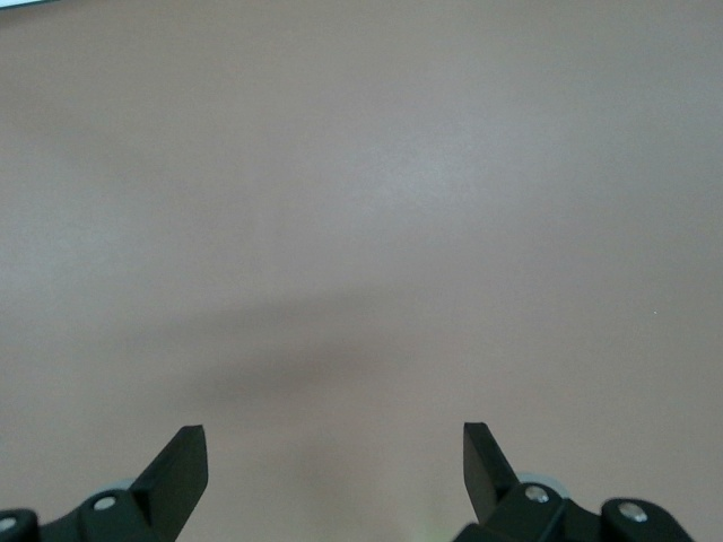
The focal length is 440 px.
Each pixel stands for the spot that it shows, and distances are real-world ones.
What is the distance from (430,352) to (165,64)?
0.579m

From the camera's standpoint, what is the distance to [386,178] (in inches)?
25.27

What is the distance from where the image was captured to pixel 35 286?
67.1cm

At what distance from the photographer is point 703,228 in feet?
2.084

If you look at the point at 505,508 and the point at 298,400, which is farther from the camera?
the point at 298,400

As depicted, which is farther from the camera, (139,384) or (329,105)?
(139,384)

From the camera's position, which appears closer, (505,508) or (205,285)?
(505,508)

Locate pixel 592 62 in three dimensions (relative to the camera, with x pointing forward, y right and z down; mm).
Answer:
(616, 325, -299)

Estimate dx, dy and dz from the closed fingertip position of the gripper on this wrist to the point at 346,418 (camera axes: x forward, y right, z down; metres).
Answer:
(0.516, -0.017, 0.167)

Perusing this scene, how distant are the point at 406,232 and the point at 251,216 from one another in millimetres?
231

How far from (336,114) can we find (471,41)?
21.9 cm

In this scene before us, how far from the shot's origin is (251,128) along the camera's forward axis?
0.638m

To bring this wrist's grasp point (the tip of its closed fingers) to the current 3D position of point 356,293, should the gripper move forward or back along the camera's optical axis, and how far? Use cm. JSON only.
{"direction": "forward", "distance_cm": 49.6}

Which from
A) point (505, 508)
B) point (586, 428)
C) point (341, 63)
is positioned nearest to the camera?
point (505, 508)

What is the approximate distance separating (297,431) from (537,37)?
684mm

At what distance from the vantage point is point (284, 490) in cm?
69.4

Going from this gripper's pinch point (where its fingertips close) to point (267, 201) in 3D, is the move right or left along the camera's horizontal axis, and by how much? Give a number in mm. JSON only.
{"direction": "left", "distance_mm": 133}

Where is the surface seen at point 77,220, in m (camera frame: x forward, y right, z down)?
(0.658, -0.436, -0.079)

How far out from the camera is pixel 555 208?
639 millimetres

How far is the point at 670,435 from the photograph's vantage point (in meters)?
0.669

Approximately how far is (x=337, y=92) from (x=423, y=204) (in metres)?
0.205

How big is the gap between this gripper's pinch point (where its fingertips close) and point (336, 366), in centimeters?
51.6

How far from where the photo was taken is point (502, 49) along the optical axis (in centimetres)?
61.8

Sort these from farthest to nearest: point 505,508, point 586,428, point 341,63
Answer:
point 586,428, point 341,63, point 505,508

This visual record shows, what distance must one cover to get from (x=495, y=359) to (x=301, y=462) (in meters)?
0.344

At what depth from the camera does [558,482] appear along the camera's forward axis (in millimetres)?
680

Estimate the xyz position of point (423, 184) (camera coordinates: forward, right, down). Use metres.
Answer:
(0.641, 0.086, -0.129)
